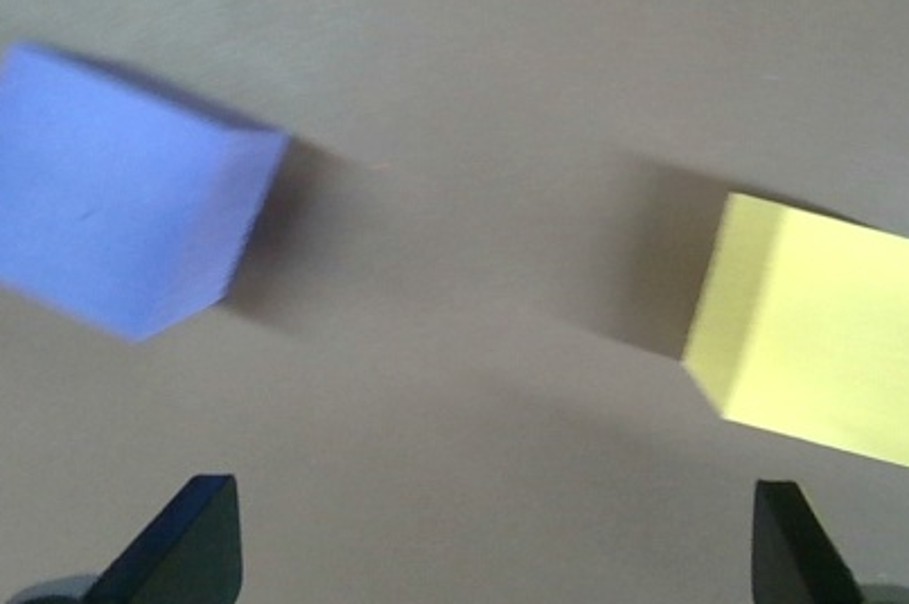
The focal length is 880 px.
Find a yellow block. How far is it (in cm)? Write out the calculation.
Location: (837, 334)
Opposite edges: (809, 439), (868, 228)
Size in pixels = sqrt((868 - 809)^2 + (439 - 228)^2) = 219 px
Actual size: about 5.9 cm
Distance = focal length * actual size / size in pixels = 880 * 5.9 / 219 = 23.7 cm
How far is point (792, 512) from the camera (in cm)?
13.4
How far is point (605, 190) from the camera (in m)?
0.290
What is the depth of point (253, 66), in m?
0.281
